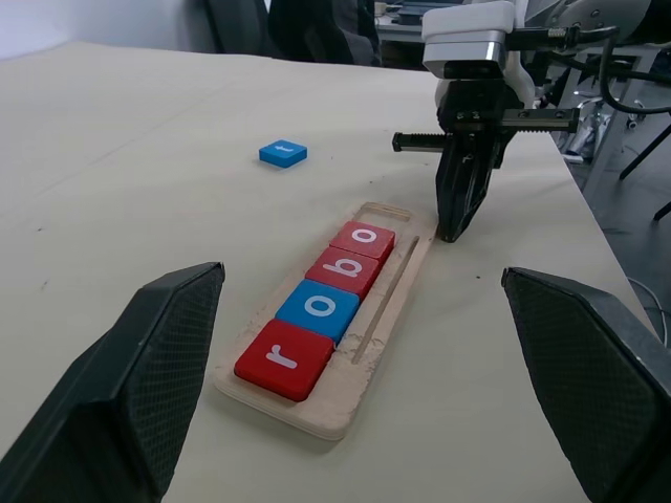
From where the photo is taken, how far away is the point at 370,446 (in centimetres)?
16.8

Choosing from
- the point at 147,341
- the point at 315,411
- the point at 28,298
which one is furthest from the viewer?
the point at 28,298

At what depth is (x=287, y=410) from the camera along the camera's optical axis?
0.170 metres

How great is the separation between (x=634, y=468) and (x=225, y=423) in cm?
15.3

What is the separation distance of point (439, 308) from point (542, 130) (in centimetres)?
14.0

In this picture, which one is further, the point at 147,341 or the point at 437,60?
the point at 437,60

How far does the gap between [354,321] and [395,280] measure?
0.045 meters

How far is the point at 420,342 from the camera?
217 millimetres

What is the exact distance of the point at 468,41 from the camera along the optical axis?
0.229 m

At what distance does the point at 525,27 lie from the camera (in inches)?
9.64

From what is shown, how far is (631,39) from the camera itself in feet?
0.956

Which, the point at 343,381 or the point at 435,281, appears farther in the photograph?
the point at 435,281

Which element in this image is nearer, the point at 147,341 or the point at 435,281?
the point at 147,341

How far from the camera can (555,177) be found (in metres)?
0.390

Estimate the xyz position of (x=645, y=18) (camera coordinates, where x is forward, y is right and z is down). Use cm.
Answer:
(28.5, 21.4, -16.4)

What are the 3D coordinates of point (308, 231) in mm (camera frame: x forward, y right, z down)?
(297, -20, -16)

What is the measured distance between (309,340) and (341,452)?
0.049m

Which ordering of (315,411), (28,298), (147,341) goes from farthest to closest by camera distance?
(28,298) → (315,411) → (147,341)

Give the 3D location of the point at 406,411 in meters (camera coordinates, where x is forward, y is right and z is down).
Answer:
(0.182, 0.031, 0.070)

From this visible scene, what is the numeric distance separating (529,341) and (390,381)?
11.4cm

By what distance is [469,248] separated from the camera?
0.949 ft

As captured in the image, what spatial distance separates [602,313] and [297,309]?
6.02 inches

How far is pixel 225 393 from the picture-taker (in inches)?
7.20
